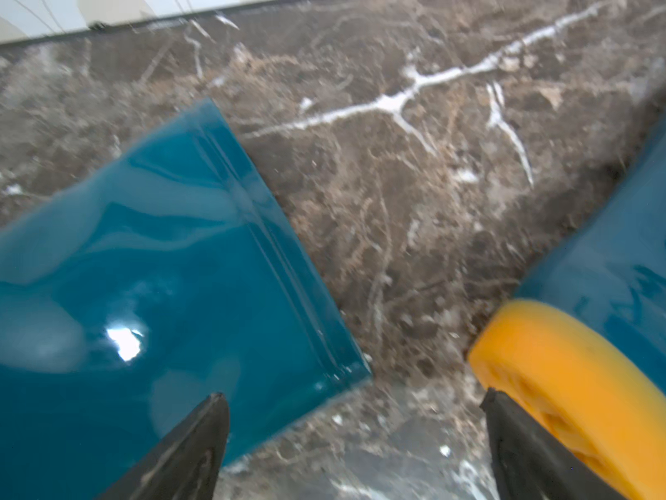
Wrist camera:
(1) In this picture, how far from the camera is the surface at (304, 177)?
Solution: roughly 17.7 centimeters
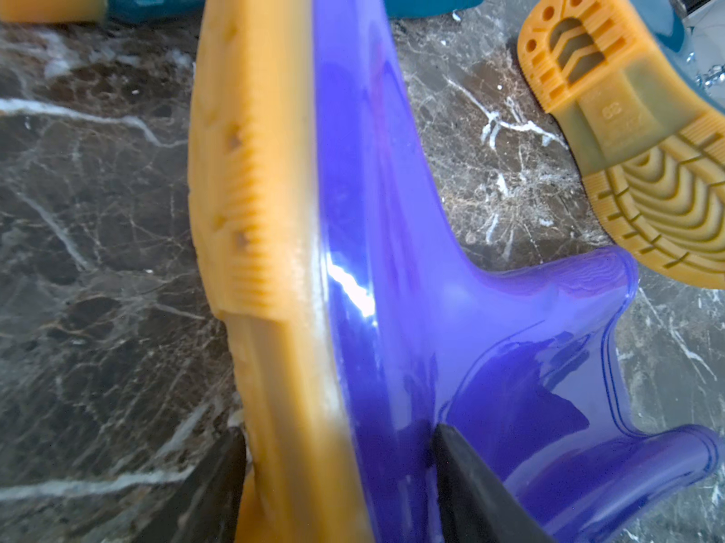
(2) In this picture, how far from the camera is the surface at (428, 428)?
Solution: roughly 9.7 centimeters
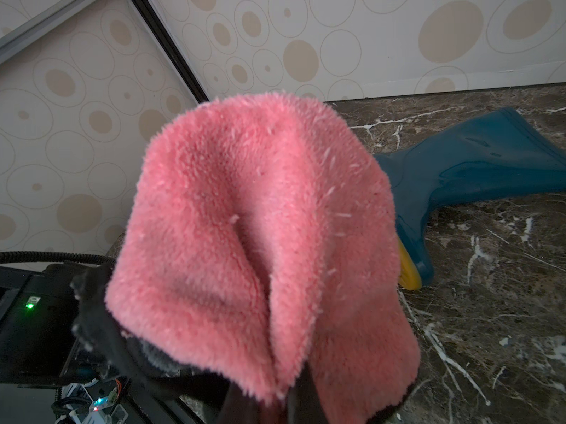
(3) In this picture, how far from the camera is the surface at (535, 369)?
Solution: roughly 27.4 centimeters
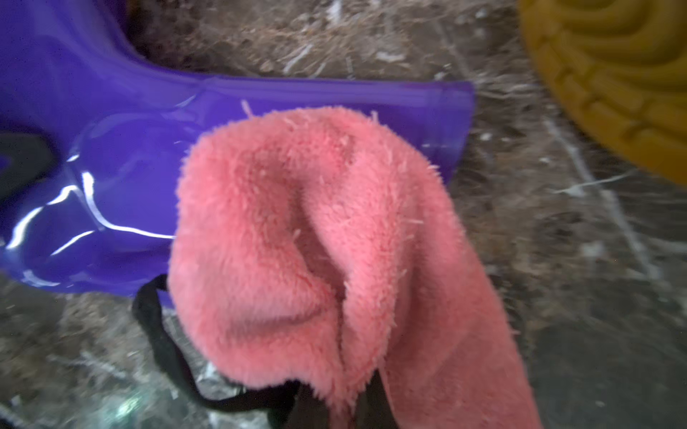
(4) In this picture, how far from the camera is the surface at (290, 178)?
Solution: roughly 7.2 centimeters
